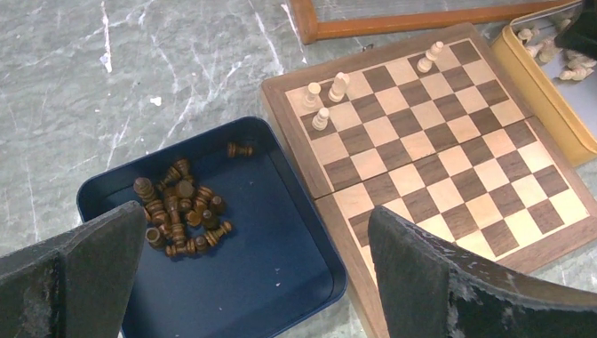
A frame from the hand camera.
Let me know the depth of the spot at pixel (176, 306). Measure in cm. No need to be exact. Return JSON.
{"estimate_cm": 35}
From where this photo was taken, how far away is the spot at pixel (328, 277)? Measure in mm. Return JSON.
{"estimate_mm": 376}
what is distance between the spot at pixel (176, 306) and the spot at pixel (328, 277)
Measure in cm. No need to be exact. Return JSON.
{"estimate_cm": 15}
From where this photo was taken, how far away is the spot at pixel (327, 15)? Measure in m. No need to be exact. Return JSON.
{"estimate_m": 0.50}
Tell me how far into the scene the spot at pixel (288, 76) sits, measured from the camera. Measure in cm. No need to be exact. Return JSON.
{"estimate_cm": 43}
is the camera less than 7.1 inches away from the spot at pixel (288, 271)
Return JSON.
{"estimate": false}
